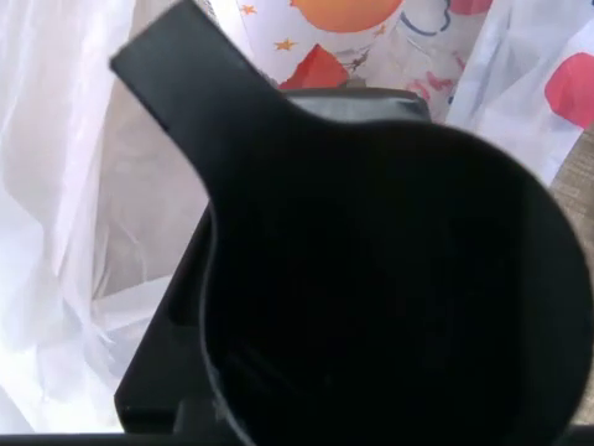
- What depth would a depth sensor at the camera report for the spot at pixel <154, 209>?
- roughly 16.6 centimeters
- Tell me the distance from the camera to the spot at pixel <180, 242>.
- roughly 16.5 centimeters
- The spot at pixel <125, 239> — depth?
- roughly 16.2 centimeters
- What distance is the spot at pixel <119, 122> from the camera at?
- roughly 16.8 centimeters
- distance camera the spot at pixel <100, 203>
- roughly 16.2 centimeters
- From this vantage point, how far off is the spot at pixel <139, 270>?
- roughly 16.0 centimeters
